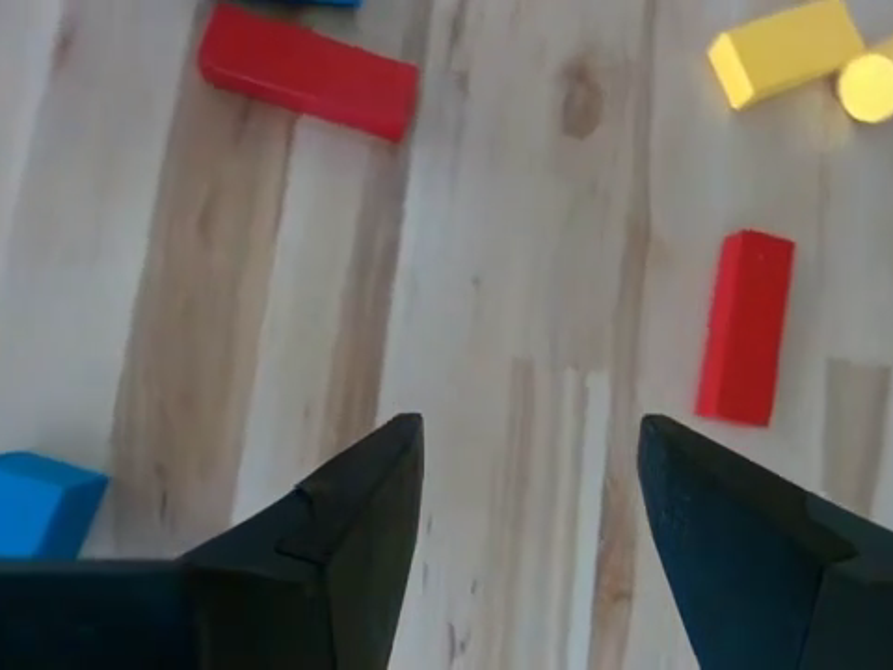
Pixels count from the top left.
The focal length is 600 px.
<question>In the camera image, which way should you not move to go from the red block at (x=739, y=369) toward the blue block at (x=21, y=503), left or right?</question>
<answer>right</answer>
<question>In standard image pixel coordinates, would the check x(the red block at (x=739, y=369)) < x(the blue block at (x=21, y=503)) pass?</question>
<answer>no</answer>
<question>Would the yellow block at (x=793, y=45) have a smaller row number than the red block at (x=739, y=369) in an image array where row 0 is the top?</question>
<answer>yes</answer>
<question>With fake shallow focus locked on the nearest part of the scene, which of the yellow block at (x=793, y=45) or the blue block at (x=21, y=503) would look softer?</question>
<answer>the yellow block</answer>
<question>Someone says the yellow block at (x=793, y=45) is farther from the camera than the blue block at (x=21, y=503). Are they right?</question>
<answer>yes</answer>
